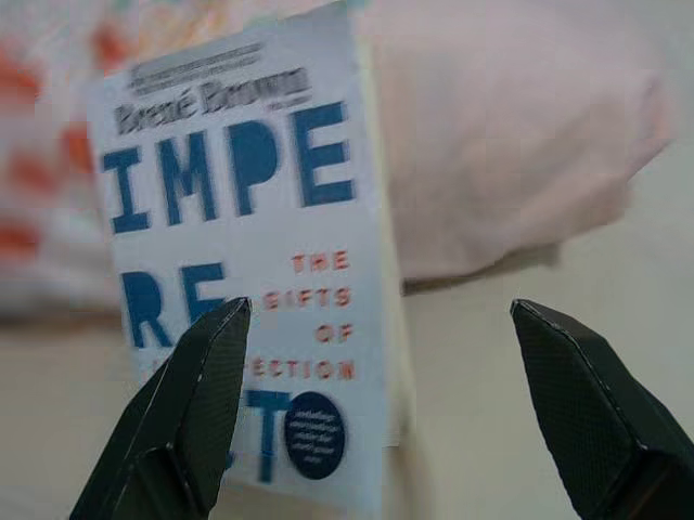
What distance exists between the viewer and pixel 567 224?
0.267 m

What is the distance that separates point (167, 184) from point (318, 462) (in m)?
0.142

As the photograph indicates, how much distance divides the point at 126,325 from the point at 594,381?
0.697 ft

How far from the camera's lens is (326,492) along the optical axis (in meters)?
0.177

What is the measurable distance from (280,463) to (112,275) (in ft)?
0.407

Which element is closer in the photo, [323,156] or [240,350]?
[240,350]

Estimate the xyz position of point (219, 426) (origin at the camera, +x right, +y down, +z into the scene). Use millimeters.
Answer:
(-25, 33, 85)

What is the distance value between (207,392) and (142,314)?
0.516 feet

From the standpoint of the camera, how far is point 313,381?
0.187 m

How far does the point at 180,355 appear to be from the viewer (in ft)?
0.268

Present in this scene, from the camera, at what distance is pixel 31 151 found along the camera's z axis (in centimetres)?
22.6

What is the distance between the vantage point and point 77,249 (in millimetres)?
223

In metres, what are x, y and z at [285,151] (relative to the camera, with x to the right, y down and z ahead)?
(-0.026, -0.045, 0.189)

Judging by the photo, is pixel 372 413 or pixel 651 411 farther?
pixel 372 413

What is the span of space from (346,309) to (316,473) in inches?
2.69

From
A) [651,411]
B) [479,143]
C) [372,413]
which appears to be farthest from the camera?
[479,143]

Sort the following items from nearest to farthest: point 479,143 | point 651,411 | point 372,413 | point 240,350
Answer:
point 651,411
point 240,350
point 372,413
point 479,143

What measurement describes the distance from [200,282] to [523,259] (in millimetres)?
212

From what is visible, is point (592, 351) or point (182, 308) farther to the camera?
point (182, 308)

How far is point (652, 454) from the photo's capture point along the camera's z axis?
64 millimetres

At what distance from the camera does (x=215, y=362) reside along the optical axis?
8.5 centimetres

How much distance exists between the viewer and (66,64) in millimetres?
249

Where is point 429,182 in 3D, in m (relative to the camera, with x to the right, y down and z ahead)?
(0.046, -0.040, 0.245)
